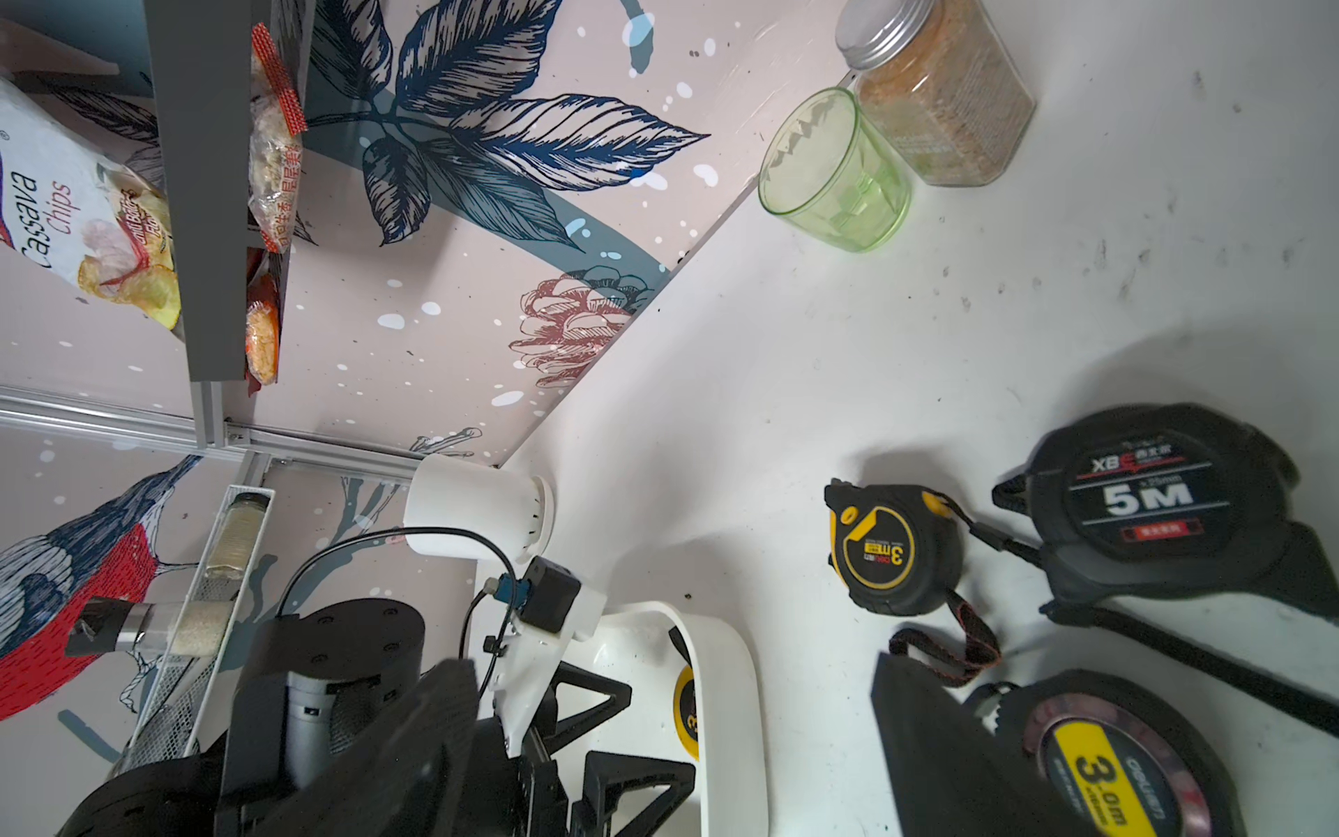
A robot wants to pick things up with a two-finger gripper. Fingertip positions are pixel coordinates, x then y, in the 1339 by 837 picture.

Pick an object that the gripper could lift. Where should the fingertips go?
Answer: [[883, 632], [951, 472]]

